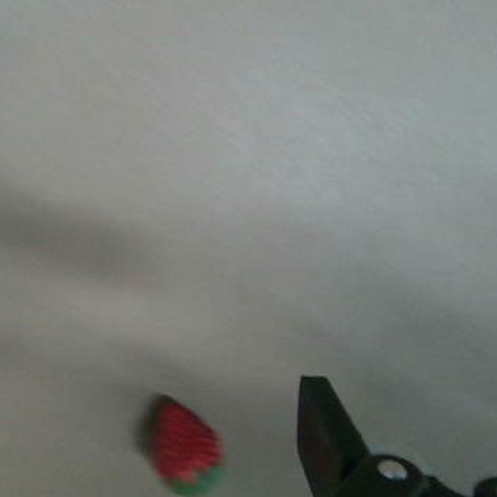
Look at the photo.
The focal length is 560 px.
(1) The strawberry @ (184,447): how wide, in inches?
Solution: 1.6 in.
